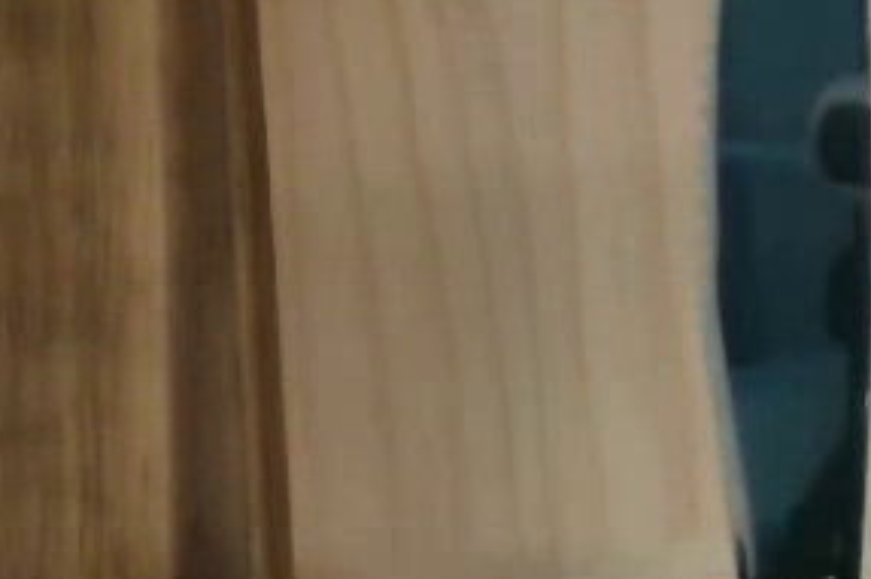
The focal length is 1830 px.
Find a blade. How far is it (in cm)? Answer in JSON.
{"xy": [793, 62], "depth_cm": 16.6}
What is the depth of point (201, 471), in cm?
28.5
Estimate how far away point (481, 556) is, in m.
0.388
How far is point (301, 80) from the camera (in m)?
0.398
